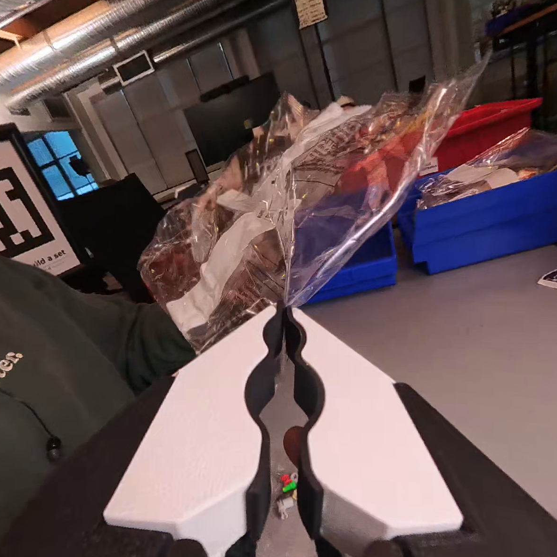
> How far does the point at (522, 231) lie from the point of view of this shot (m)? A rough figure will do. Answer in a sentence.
Along the camera's viewing axis, the point at (522, 231) is 0.53 m out.
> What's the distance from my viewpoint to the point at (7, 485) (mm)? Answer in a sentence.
The point at (7, 485) is at a depth of 285 mm.
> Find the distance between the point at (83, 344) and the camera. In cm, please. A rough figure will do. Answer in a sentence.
The camera is separated from the point at (83, 344) by 46 cm.
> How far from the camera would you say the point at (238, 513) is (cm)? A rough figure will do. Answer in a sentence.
The depth of the point at (238, 513) is 6 cm.
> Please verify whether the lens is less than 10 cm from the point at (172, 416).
Yes.
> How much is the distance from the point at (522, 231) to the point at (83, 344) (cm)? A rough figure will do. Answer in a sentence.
The Euclidean distance from the point at (522, 231) to the point at (83, 344) measures 59 cm.
